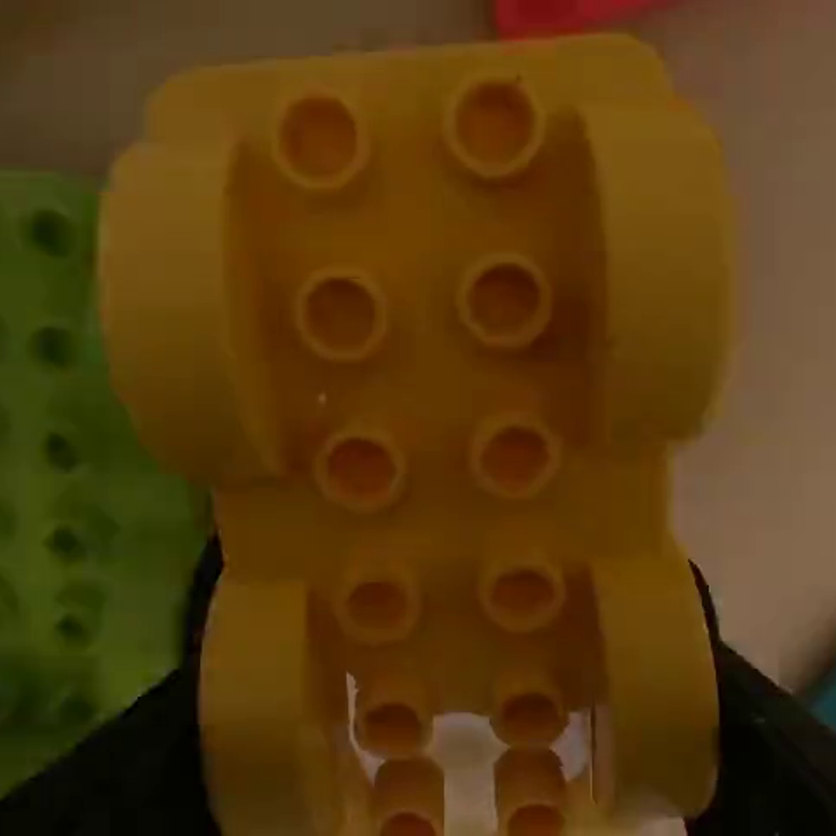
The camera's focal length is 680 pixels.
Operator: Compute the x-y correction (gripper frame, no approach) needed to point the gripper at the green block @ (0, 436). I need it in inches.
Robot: left by 2.6; up by 1.1
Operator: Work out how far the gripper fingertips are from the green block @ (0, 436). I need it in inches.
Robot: 2.9
